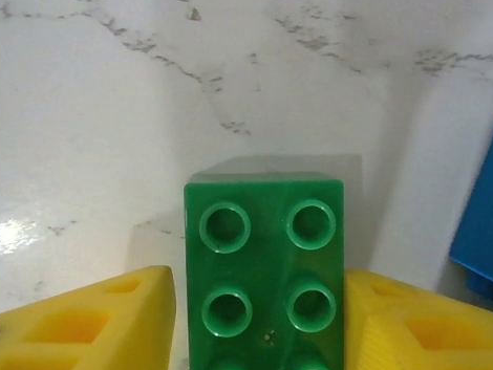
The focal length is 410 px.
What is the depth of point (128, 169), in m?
0.097
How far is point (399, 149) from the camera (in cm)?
10.2
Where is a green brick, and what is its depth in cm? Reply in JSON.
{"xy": [263, 233], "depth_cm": 8.1}
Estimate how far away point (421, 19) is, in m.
0.100
